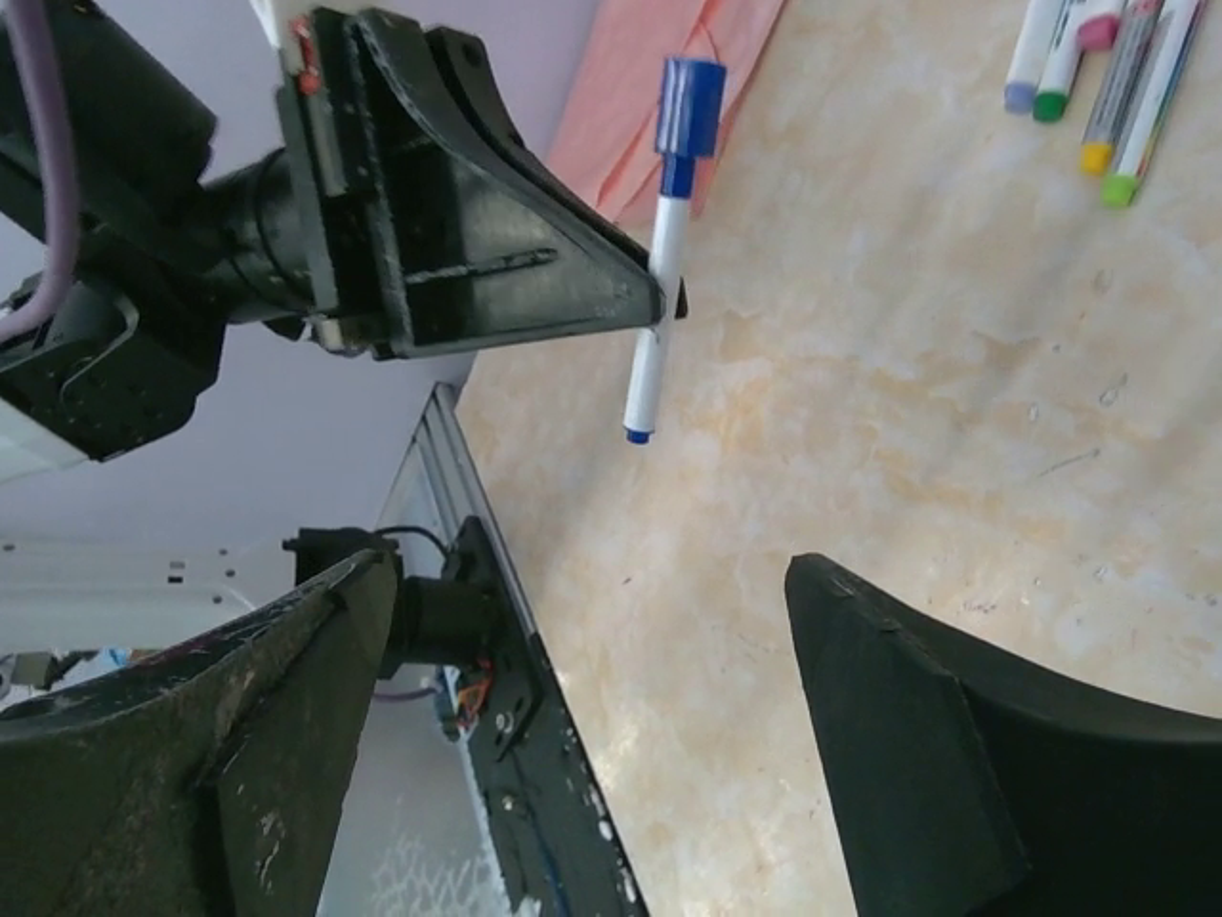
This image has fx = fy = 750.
Operator: Looking at the blue cap seen at (x=694, y=85), how wide is it?
Robot: It measures about 0.6 in.
Operator: Which is at less depth: the yellow cap seen at (x=1096, y=153) or the blue cap seen at (x=694, y=85)?
Robot: the blue cap
